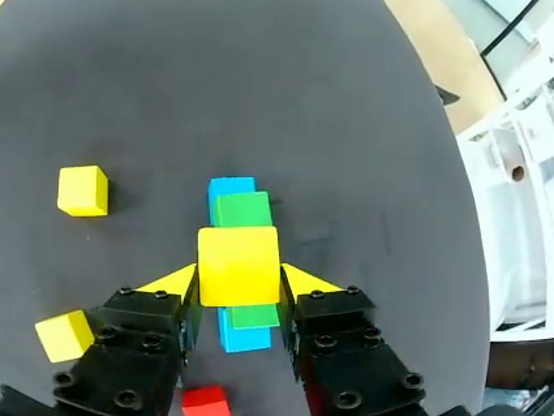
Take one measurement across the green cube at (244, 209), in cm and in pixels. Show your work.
Actual size ≈ 3.0 cm
Opposite edges: (215, 209), (269, 209)
Size in pixels = 269 − 215 = 54 px
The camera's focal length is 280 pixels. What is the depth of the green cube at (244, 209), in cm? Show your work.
Depth = focal length × actual size ÷ size in pixels = 280 × 3.0 ÷ 54 = 15.6 cm
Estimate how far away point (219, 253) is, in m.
0.115
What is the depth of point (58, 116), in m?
0.207
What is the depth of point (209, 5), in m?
0.297
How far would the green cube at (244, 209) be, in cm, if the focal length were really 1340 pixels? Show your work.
Depth = focal length × actual size ÷ size in pixels = 1340 × 3.0 ÷ 54 = 74.4 cm
